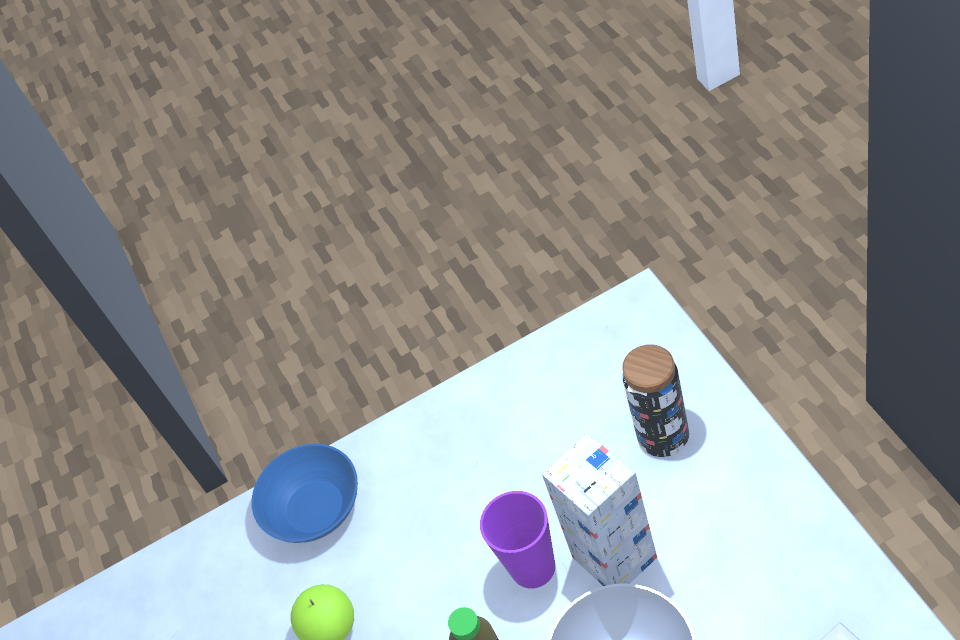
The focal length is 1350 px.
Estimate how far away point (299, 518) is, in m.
1.598
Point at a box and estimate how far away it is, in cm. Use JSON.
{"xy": [601, 512], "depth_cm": 132.4}
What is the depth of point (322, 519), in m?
1.590
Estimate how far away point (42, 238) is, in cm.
189.1
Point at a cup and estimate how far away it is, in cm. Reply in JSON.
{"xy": [517, 530], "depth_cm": 148.1}
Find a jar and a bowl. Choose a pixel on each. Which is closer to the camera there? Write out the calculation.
Jar: pixel (655, 400), depth ≈ 144.4 cm
Bowl: pixel (305, 493), depth ≈ 161.7 cm
Comparison: 144.4 < 161.7
Closer: jar
